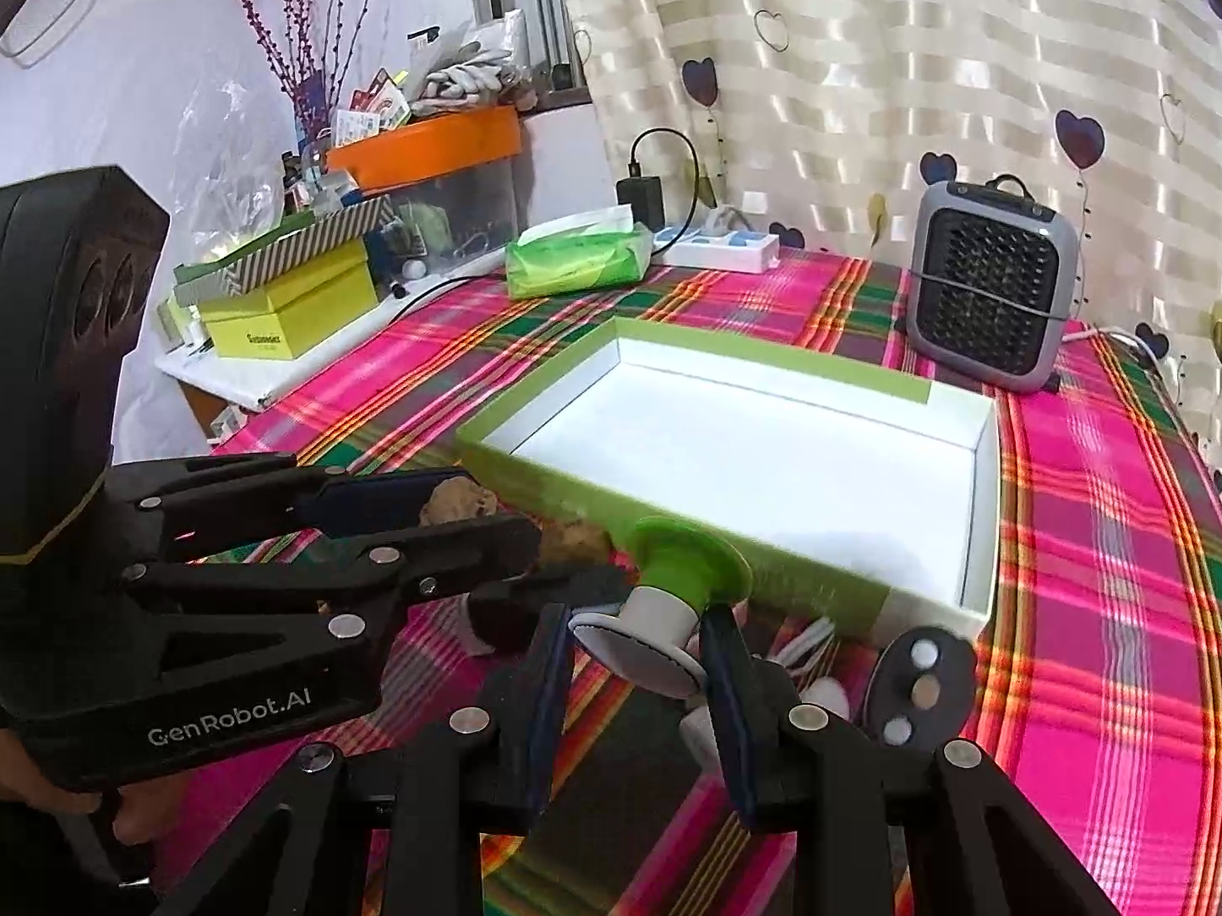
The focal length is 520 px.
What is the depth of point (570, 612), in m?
0.116
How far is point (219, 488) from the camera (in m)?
0.116
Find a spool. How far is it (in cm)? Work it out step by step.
Position in the image: (688, 569)
Edge pixels: (625, 679), (698, 528)
Apparent size = √((698 − 625)² + (679 − 528)²) = 168 px
Real size ≈ 3.8 cm
Depth = focal length × real size / apparent size = 520 × 3.8 / 168 = 11.8 cm
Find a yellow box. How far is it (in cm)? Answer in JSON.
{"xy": [318, 297], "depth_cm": 48.0}
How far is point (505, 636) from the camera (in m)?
0.180
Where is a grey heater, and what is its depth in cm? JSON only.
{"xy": [994, 259], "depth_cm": 24.6}
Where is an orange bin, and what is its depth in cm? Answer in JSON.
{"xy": [454, 141], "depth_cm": 50.9}
